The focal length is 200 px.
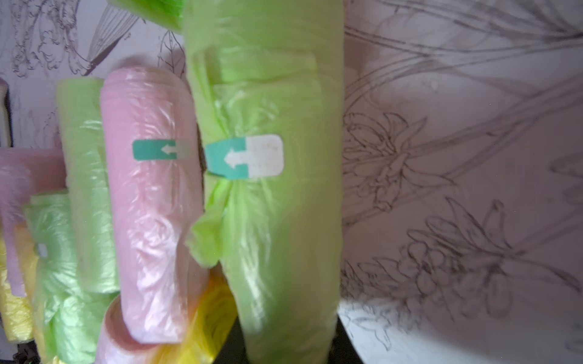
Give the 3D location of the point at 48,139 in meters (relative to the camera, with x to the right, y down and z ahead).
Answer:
(-0.285, -0.043, 0.245)

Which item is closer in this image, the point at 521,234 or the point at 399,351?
the point at 521,234

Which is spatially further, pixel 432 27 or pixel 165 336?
pixel 165 336

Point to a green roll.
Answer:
[271,204]

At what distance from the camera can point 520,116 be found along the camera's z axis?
75mm

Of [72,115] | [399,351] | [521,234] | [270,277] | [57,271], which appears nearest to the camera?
[270,277]

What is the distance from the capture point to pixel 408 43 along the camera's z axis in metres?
0.09

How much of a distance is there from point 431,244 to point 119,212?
157 millimetres

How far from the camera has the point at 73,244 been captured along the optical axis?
15.2 cm

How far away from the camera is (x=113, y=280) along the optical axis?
133mm

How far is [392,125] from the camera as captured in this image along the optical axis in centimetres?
9.3

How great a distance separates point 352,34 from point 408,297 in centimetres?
11.9

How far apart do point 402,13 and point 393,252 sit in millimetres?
99

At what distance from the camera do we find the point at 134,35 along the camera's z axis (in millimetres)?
161

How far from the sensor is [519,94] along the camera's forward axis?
7.5 cm

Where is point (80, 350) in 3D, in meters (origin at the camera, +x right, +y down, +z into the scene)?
(-0.163, 0.128, 0.163)

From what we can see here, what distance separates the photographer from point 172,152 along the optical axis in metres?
0.11

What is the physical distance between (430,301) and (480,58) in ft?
0.32
